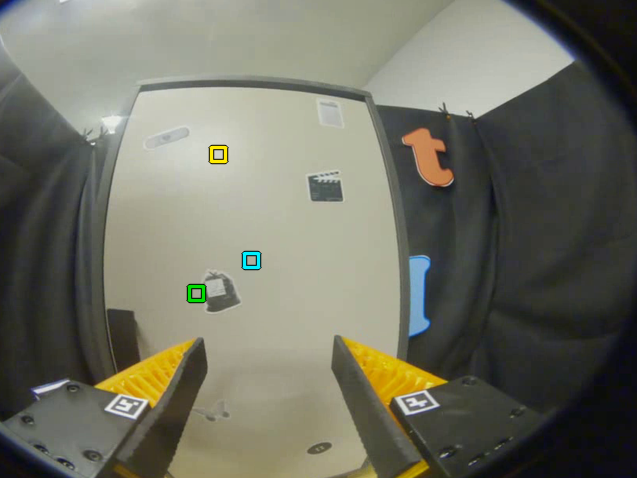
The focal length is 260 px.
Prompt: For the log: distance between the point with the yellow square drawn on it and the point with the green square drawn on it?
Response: 181 mm

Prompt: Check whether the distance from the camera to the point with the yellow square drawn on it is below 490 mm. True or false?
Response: true

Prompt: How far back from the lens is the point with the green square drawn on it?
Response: 229 mm

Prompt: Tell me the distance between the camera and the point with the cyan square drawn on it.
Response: 255 mm

